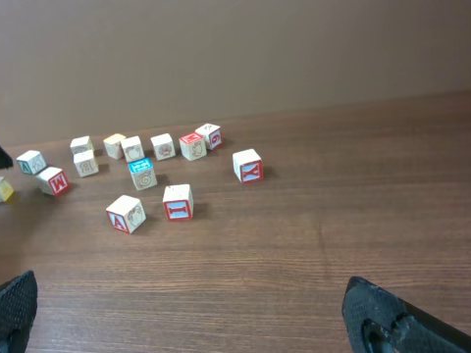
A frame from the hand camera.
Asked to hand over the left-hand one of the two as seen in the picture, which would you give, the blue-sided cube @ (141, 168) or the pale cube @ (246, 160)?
the blue-sided cube

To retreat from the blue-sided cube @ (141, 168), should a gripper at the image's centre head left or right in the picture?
right

